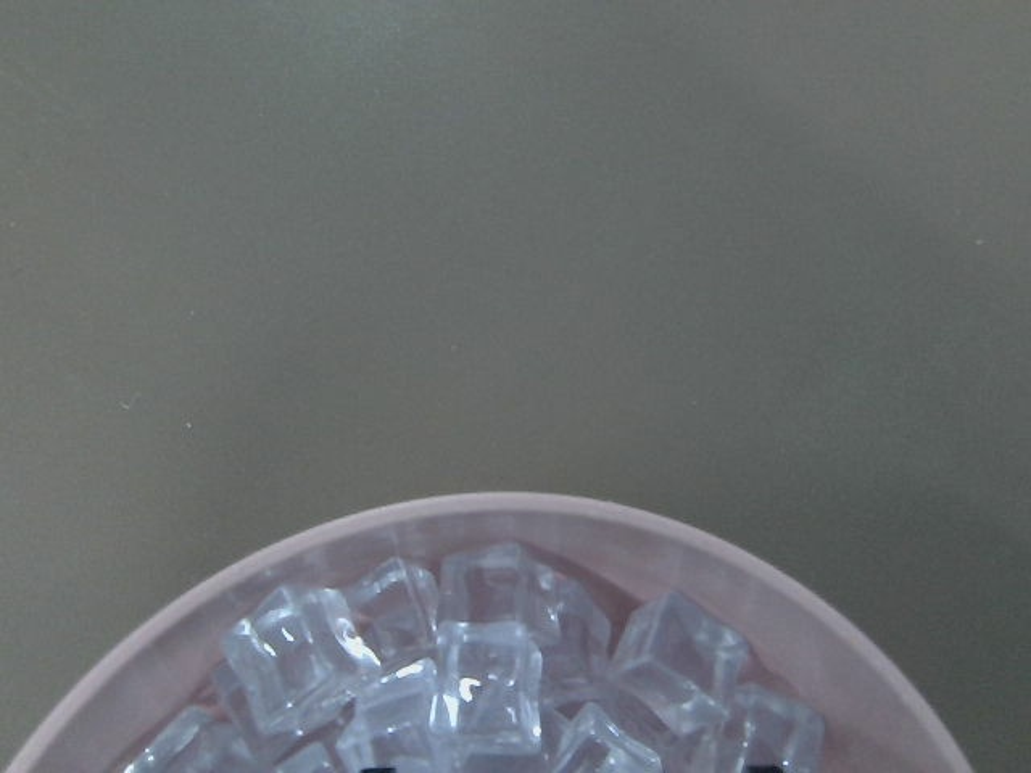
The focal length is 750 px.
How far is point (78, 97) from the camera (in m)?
0.25
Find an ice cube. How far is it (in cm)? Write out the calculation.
Location: (488, 696)
Endpoints: (438, 688), (538, 688)
Size in the image = 538 - 438 = 100 px
Physical size ≈ 2.3 cm
Distance = focal length × physical size / size in the image = 750 × 2.3 / 100 = 17.2 cm
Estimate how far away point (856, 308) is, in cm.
26.5
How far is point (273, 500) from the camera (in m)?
0.23
